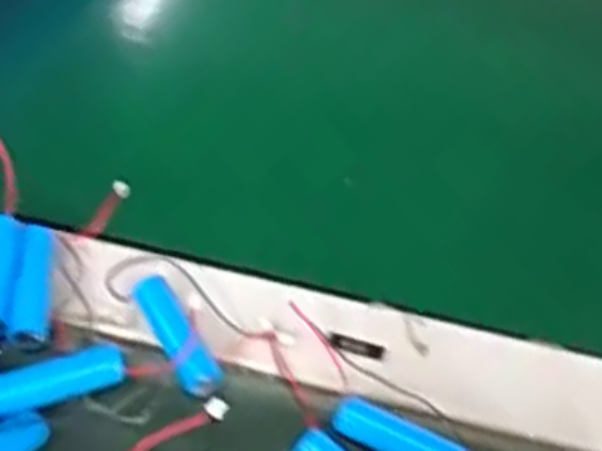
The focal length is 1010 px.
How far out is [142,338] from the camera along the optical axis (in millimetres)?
405

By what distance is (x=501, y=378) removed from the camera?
0.41 meters

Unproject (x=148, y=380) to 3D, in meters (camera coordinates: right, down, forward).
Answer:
(-0.057, 0.058, 0.387)

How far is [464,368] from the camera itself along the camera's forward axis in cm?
40.6

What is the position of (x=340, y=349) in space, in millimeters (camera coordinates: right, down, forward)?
(16, 49, 404)

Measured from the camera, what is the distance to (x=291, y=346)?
40.1cm

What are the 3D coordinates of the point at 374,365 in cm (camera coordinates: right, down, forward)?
(2.9, 5.5, 40.1)

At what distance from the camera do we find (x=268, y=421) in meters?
0.38

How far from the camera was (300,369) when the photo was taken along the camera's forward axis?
399mm

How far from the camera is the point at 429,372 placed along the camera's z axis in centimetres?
40.4

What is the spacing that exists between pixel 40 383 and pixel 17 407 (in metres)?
0.01

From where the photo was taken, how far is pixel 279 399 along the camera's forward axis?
1.270 ft

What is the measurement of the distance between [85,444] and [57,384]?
0.082ft

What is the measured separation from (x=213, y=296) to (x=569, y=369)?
147 millimetres

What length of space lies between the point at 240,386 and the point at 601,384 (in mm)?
143

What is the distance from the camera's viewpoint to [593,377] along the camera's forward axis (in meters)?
0.41

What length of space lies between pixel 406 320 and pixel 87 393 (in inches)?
5.01
